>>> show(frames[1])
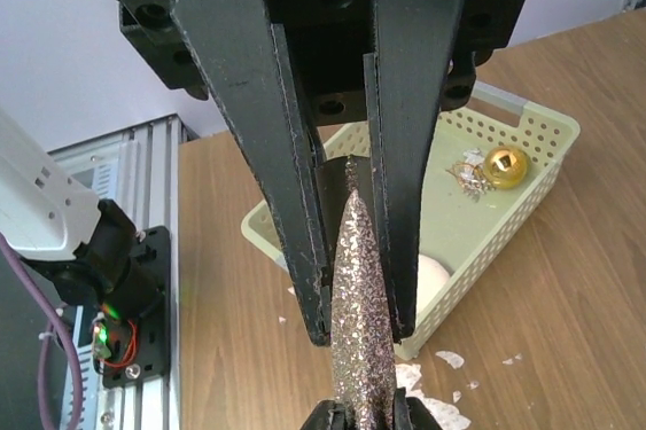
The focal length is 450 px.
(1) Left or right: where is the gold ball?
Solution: right
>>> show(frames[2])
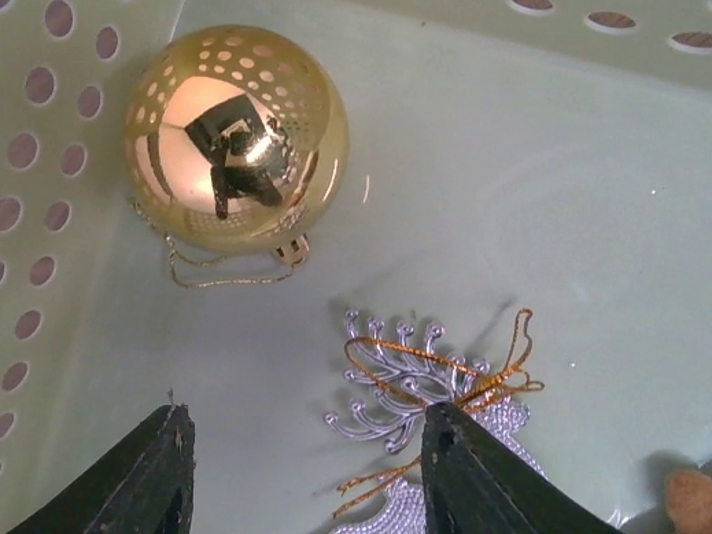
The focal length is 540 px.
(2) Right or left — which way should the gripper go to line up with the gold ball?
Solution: left
